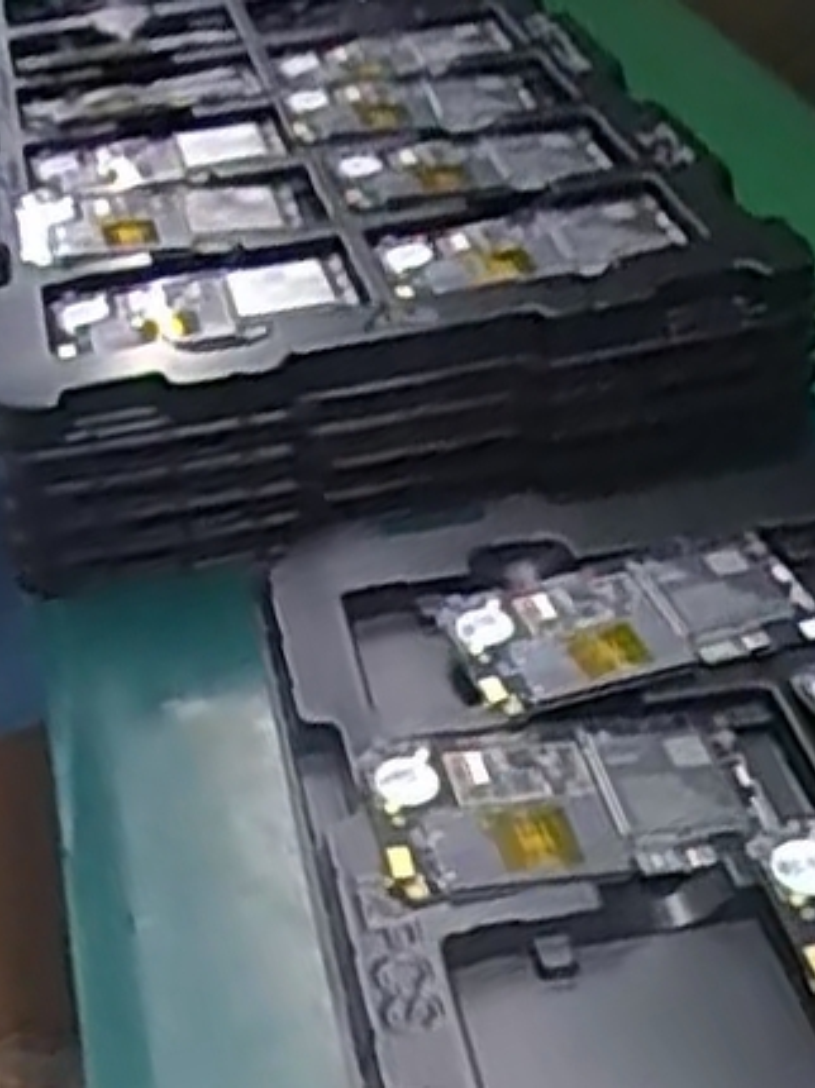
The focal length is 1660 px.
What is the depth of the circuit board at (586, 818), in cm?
52.2
